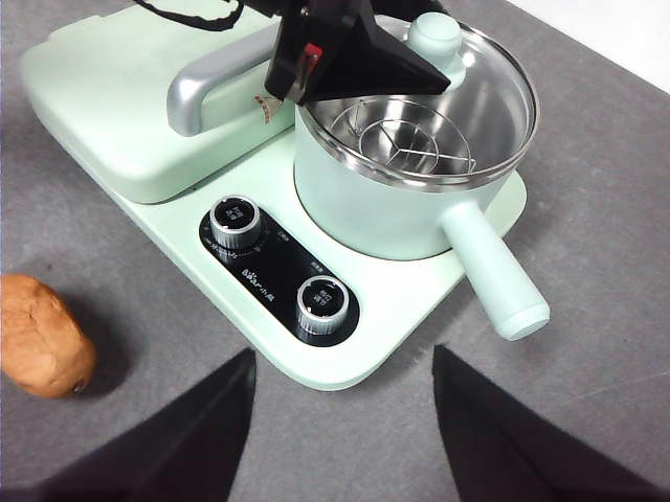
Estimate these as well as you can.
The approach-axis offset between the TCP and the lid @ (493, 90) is 0.232 m.
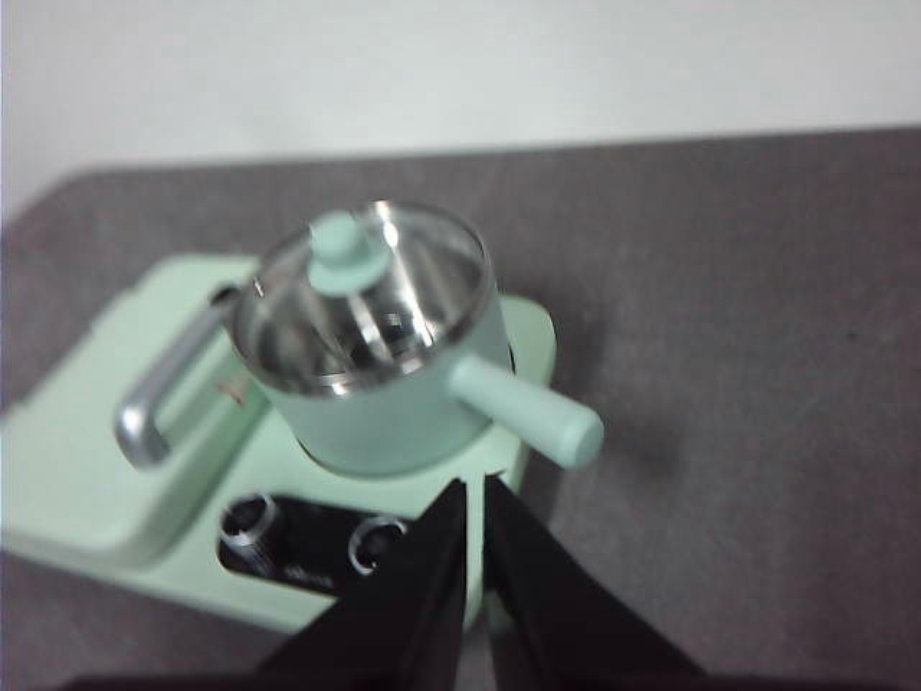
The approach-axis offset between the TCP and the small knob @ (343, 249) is 0.242 m.
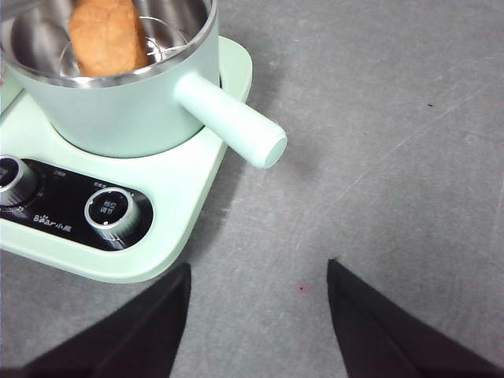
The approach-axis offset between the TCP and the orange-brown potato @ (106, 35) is 0.162 m.
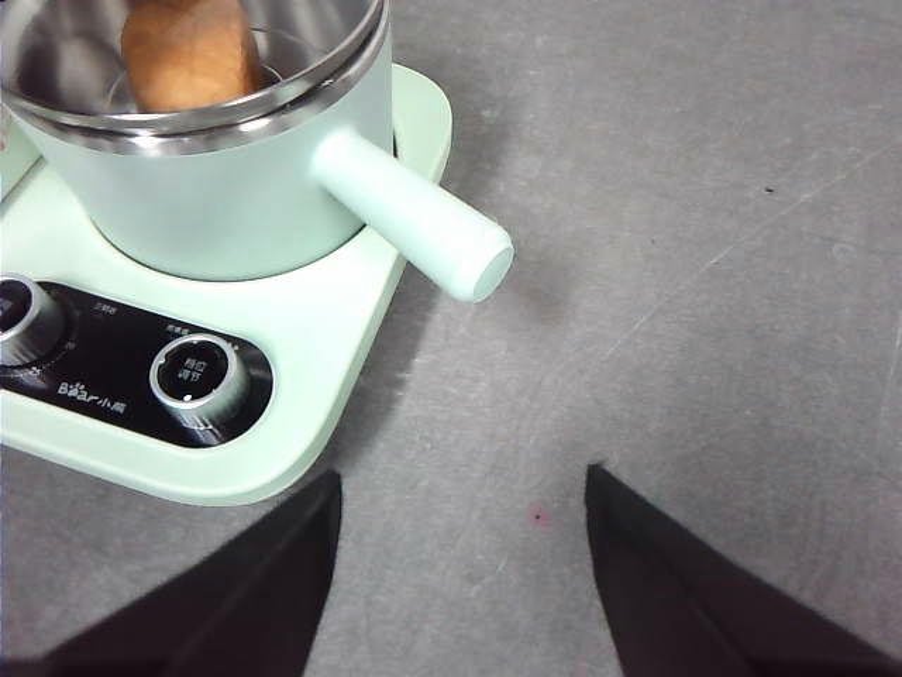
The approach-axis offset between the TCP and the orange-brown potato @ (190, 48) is 0.160 m.
